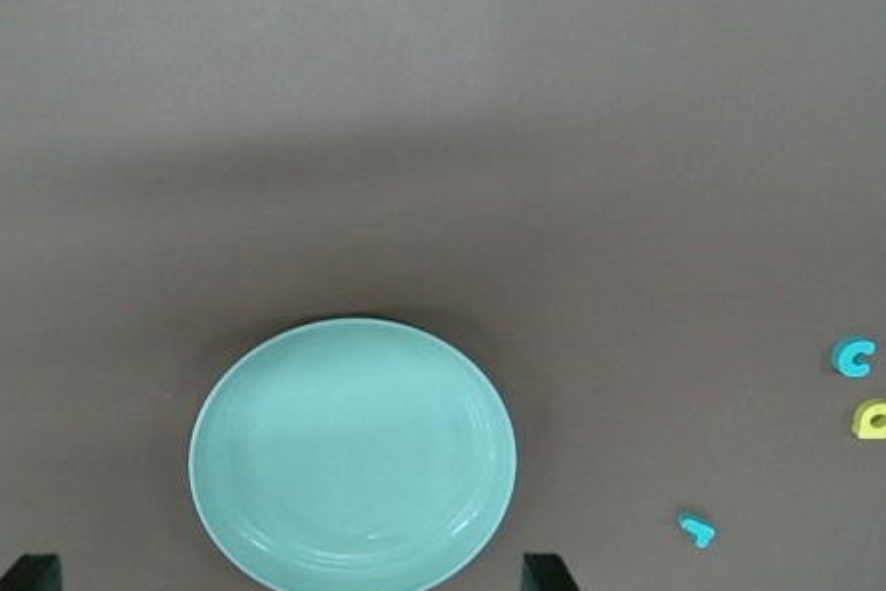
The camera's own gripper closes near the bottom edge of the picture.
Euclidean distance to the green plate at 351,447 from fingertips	327 mm
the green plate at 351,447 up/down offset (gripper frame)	down 73 mm
